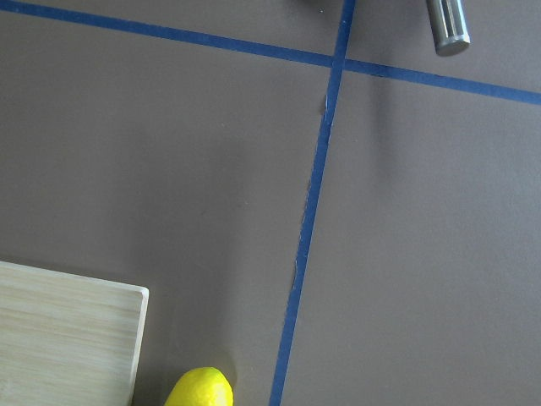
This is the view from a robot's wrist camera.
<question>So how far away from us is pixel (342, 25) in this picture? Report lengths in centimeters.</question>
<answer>Maybe 34.7cm.</answer>
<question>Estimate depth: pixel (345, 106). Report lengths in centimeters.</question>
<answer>Pixel (345, 106) sits about 34.8cm away.</answer>
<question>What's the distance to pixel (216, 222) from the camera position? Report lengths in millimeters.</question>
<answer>351mm, roughly.</answer>
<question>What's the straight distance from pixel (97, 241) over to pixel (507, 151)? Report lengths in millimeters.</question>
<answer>I get 376mm.</answer>
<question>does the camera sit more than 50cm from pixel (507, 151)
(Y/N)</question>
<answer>N</answer>
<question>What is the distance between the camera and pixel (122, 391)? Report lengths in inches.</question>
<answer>About 13.5in.</answer>
